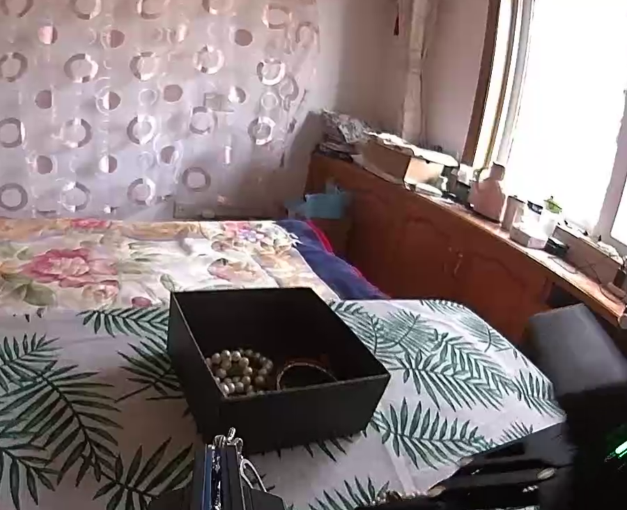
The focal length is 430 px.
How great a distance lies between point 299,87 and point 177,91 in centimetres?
65.3

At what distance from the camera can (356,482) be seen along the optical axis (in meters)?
0.26

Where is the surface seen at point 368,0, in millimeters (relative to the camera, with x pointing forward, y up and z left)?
(2225, 1525, -409)

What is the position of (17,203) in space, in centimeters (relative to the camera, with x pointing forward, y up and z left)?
(169.0, 31.7, 136.7)

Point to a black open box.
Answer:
(276,358)

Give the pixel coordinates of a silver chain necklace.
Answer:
(217, 504)

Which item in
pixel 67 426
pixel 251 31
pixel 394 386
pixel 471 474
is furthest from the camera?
pixel 251 31

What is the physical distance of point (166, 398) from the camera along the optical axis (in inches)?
11.24

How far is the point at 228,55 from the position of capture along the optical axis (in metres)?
1.97

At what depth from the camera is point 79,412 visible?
0.809 feet

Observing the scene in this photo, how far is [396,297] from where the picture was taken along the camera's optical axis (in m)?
1.90

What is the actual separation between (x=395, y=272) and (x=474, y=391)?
152.1cm

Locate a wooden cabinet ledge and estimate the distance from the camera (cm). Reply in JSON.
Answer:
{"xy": [496, 240], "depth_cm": 148.8}

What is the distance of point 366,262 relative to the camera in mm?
2063

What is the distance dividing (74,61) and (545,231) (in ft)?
6.99

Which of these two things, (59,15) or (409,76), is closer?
(59,15)

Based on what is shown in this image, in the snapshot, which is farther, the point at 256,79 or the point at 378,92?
the point at 378,92

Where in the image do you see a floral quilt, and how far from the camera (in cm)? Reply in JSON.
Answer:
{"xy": [78, 267], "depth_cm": 102.5}

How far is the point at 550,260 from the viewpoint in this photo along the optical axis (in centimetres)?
141.6

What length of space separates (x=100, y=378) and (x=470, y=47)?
7.556 ft

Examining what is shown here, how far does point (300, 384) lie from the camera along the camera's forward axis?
0.33 m

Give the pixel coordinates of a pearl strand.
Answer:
(242, 368)
